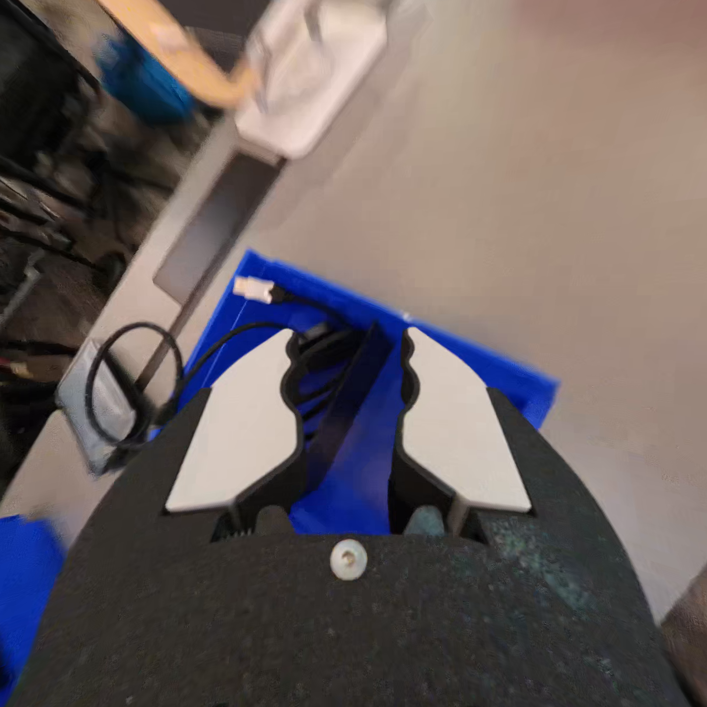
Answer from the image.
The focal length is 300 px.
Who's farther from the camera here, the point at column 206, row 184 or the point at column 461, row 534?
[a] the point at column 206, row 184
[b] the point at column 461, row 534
[a]
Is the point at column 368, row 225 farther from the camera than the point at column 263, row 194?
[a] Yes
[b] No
[b]
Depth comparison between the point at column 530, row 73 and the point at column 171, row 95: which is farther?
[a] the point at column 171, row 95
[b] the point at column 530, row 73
[a]
